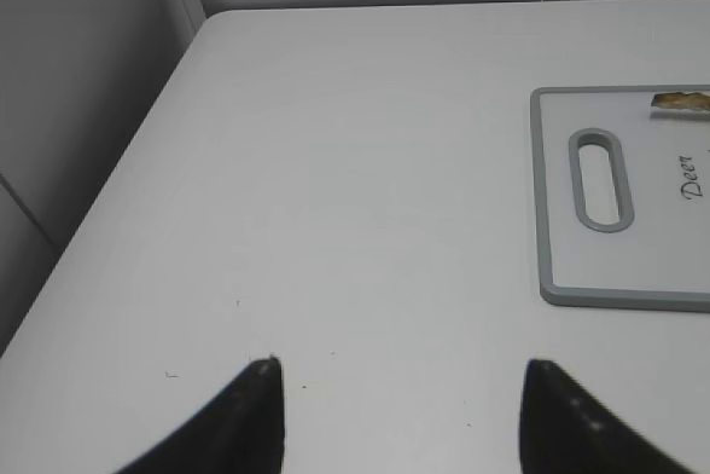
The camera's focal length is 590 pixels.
How much more must the gripper move forward for its fingers to be level with the board at (652, 293)? Tell me briefly.
=> Roughly 9.8 in.
You're trying to reach the board at (652, 293). Move left or right? Tell me briefly.
=> Right for the board at (652, 293).
